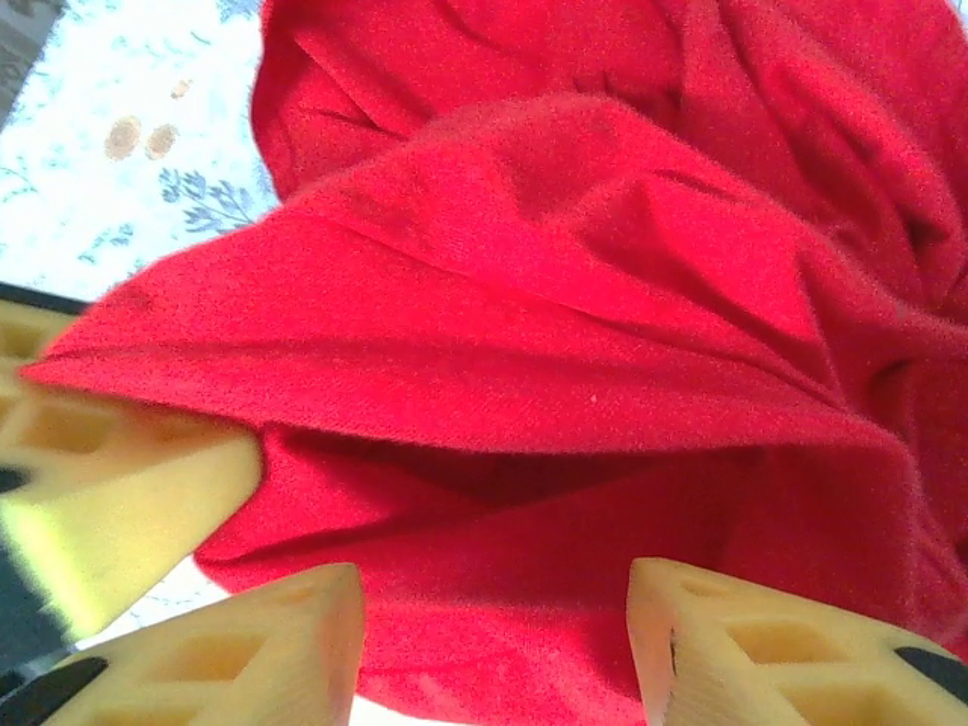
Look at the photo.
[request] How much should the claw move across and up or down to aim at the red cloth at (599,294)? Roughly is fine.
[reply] 19 millimetres to the right / 38 millimetres up
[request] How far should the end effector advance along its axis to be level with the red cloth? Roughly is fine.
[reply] about 32 millimetres
